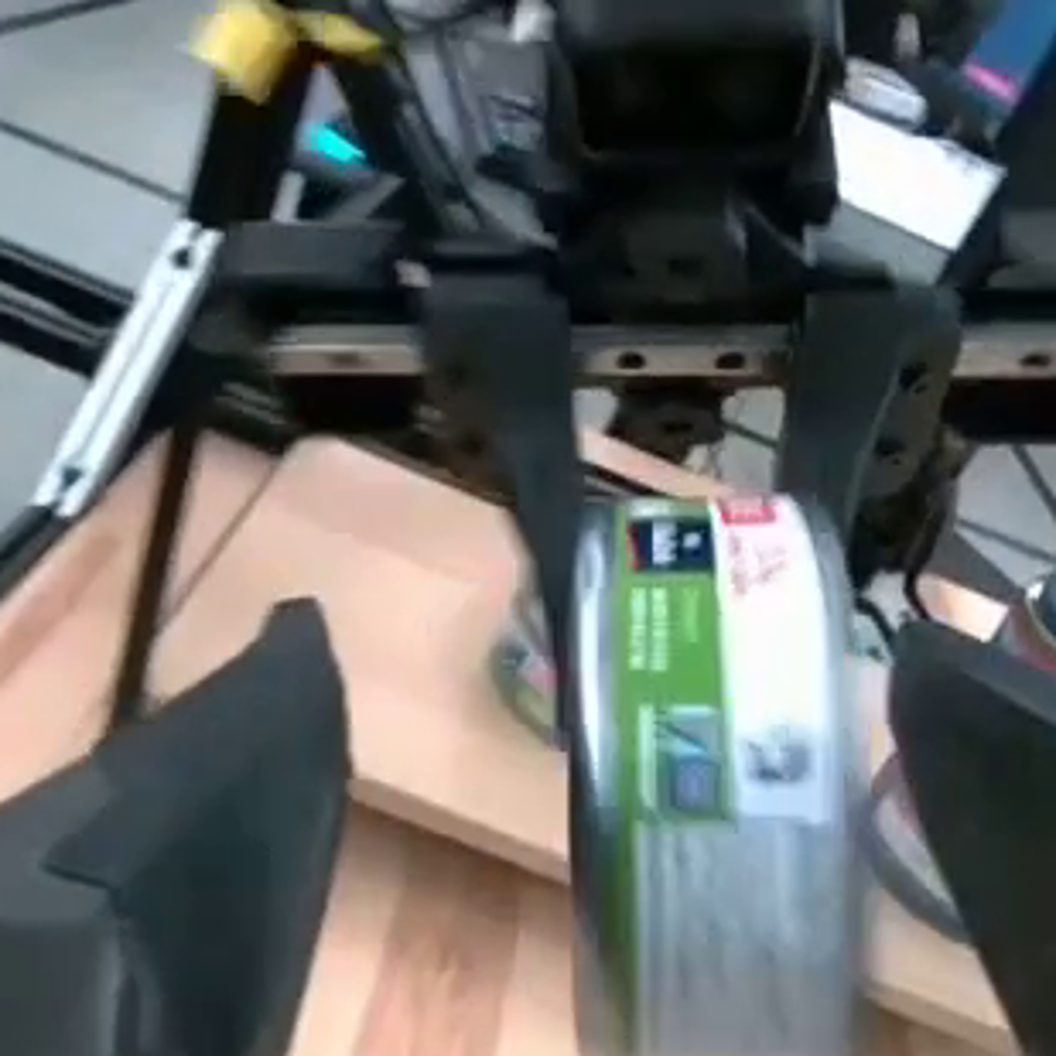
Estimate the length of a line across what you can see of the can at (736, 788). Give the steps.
Actual size ~ 3.2 cm
Edges: (570, 791), (861, 786)
Size in the image = sqrt((861 - 570)**2 + (791 - 786)**2) = 291 px
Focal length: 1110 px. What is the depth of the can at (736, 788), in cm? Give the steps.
Distance = focal length * actual size / size in the image = 1110 * 3.2 / 291 = 12.2 cm
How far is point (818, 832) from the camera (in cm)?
12.0
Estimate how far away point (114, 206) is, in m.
2.905
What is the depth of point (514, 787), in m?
0.403
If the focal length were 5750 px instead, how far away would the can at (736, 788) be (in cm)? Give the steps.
Distance = focal length * actual size / size in the image = 5750 * 3.2 / 291 = 63.2 cm
